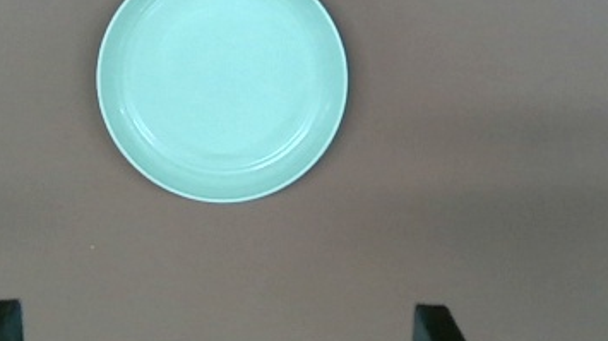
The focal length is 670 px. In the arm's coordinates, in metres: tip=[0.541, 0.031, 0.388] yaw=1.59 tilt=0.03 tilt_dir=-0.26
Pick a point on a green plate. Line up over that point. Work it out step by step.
Green plate: at (223, 65)
Where the gripper would land: (254, 82)
Gap right in the image ~ -0.025 m
Gap up in the image ~ 0.014 m
Image right, in the arm's axes = (cos(yaw), sin(yaw)) = (cos(1.59), sin(1.59)) = (-0.019, 1.000)
Image up, in the arm's axes = (-sin(yaw), cos(yaw)) = (-1.000, -0.019)
Move = gap right * image right + gap up * image up = -0.025 * (-0.019, 1.000) + 0.014 * (-1.000, -0.019) = (-0.014, -0.025) m
New position = tip + move = (0.541, 0.031) + (-0.014, -0.025) = (0.527, 0.006) m
Length of the move = sqrt((-0.014)**2 + (-0.025)**2) = 0.029 m
Already lined up (within 0.02 m)? 0.029 >= 0.02, so no
